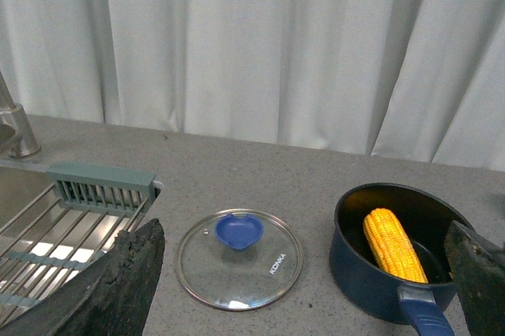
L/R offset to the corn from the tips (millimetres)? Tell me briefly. Maybe 136mm to the right.
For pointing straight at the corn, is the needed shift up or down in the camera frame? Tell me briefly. Down from the camera's view.
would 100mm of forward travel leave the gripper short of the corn Yes.
